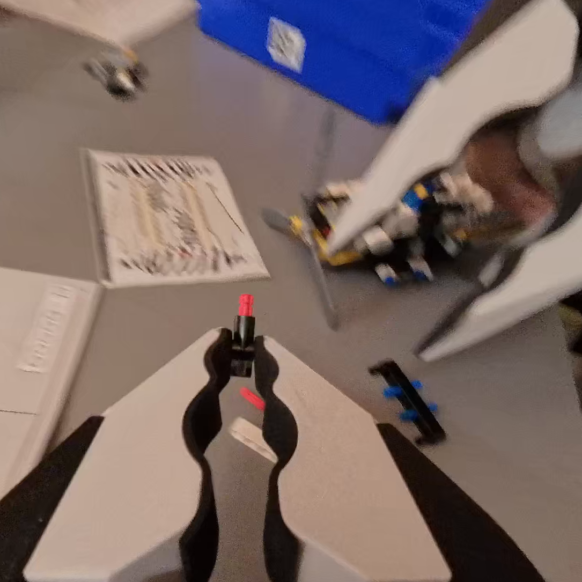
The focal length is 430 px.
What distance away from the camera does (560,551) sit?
20.2 cm

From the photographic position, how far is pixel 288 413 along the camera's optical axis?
0.310 feet

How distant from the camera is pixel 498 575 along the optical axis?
61mm

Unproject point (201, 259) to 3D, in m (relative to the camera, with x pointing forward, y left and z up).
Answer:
(0.294, 0.061, 0.017)

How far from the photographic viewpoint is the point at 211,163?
0.384m

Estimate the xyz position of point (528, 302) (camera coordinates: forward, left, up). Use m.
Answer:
(0.163, -0.081, -0.007)

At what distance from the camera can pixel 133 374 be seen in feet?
0.700

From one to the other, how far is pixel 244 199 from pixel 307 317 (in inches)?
5.02

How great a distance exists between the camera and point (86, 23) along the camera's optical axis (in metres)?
0.531

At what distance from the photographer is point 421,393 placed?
0.256 meters

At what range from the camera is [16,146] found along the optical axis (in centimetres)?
33.4

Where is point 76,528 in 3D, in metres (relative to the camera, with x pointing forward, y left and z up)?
(0.061, 0.035, -0.039)

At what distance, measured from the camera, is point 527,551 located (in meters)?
0.197
